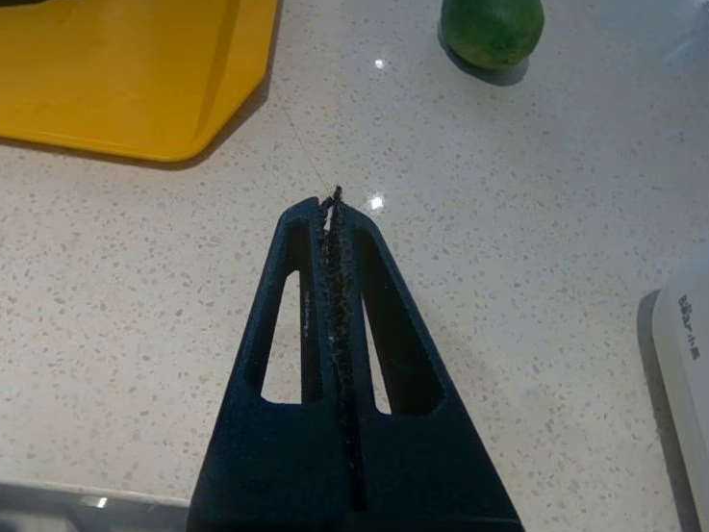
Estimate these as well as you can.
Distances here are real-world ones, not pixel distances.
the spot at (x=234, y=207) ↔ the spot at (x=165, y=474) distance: 15cm.
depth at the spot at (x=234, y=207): 36cm.
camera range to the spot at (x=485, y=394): 34cm.
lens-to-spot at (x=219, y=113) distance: 37cm.
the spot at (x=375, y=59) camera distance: 45cm.
